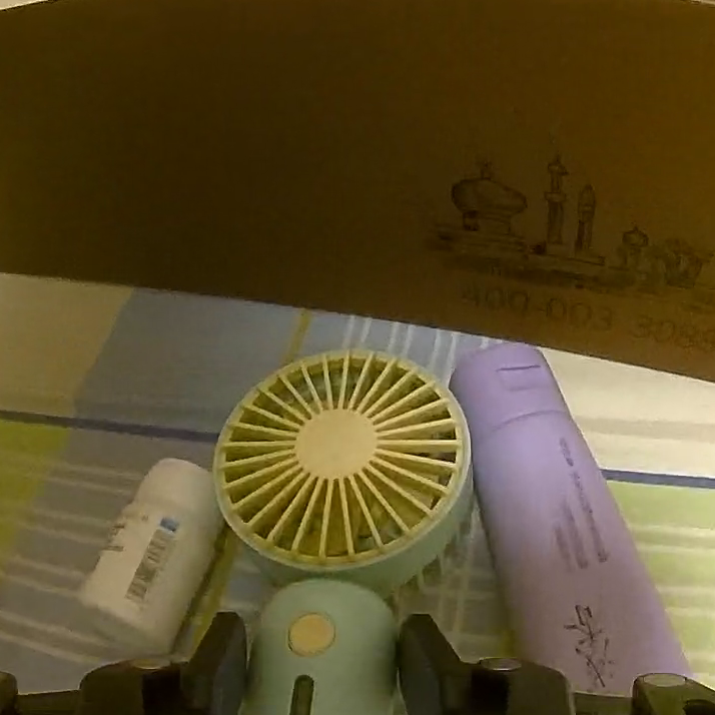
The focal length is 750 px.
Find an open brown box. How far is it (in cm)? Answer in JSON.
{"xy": [406, 159], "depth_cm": 17.9}
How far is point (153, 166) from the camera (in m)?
0.21
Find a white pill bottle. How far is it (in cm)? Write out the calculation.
Position in the image: (153, 550)
Edge pixels: (108, 535), (202, 583)
Apparent size = sqrt((202 - 108)**2 + (583 - 535)**2) = 106 px
Physical size ~ 2.7 cm
Distance = focal length * physical size / apparent size = 750 * 2.7 / 106 = 19.1 cm
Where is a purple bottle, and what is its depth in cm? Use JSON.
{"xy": [565, 520], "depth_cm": 17.1}
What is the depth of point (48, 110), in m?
0.20
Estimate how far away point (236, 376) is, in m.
0.24
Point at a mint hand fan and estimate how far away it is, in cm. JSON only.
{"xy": [340, 461], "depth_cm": 15.4}
